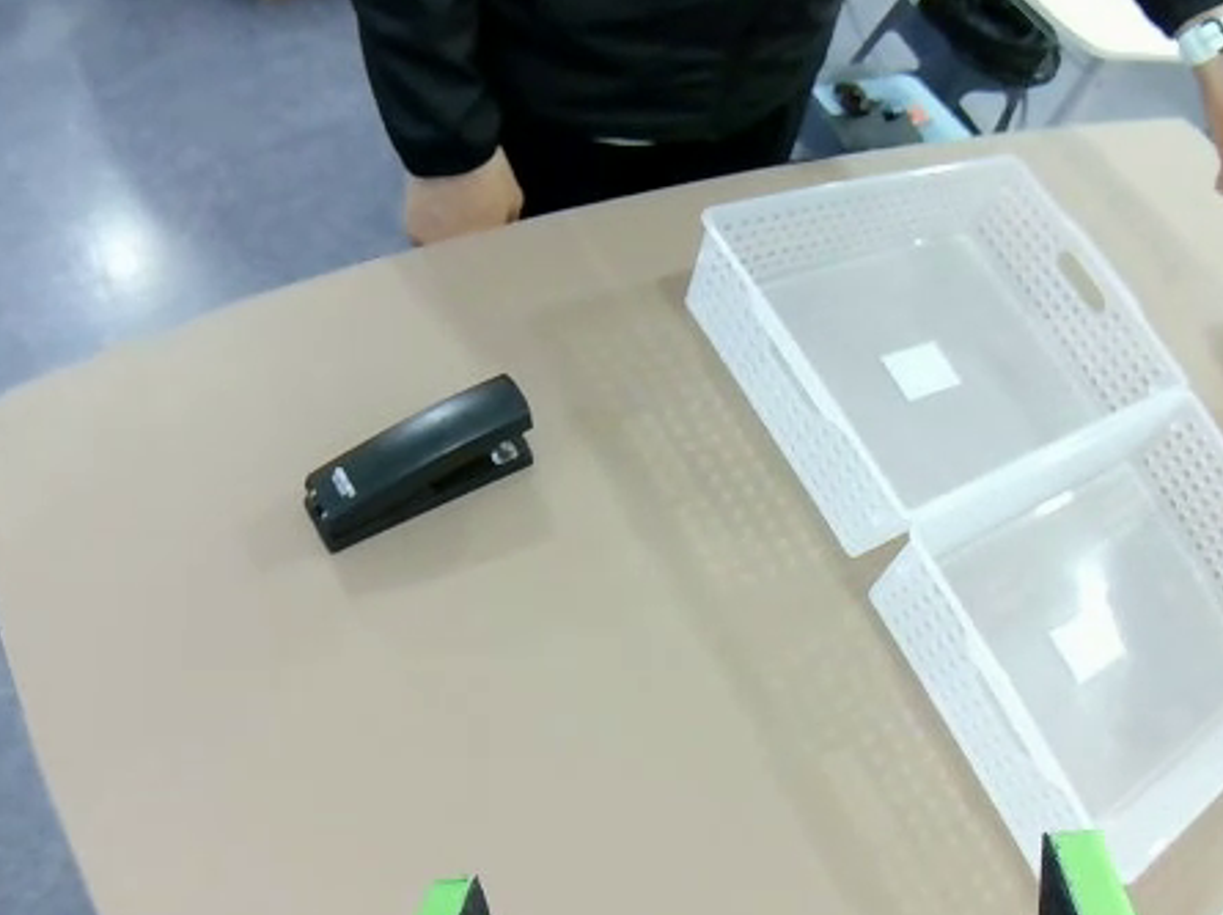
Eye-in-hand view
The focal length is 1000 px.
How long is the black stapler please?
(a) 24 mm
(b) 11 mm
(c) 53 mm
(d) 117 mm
d
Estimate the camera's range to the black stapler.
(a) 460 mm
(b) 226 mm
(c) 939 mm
a
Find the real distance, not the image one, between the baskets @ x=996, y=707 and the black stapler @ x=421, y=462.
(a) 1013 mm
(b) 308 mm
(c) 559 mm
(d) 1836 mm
b
